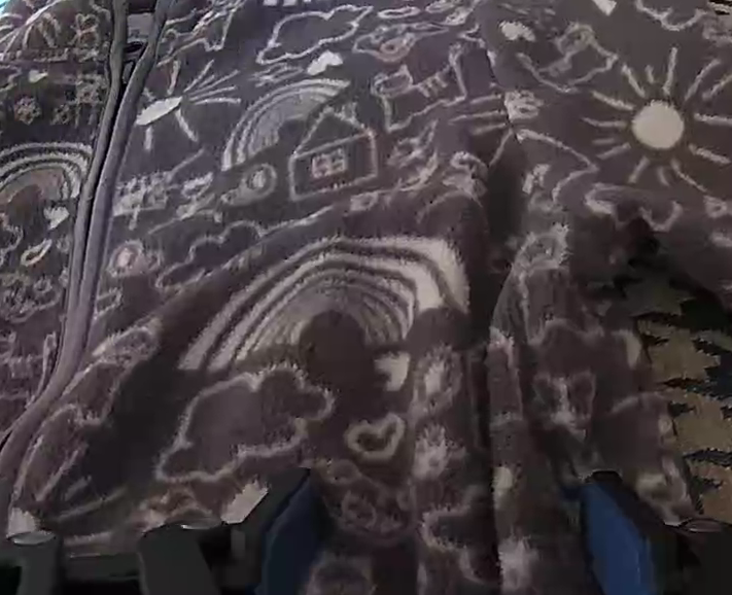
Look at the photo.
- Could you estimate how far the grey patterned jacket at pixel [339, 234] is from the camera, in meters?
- 0.209 meters
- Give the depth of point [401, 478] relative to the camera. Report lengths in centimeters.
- 16.2 centimeters
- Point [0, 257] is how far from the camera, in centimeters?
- 25.9 centimeters
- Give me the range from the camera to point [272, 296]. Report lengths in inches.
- 7.8 inches
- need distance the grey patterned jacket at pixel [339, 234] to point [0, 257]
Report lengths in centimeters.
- 13.7 centimeters
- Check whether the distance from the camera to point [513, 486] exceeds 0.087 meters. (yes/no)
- yes
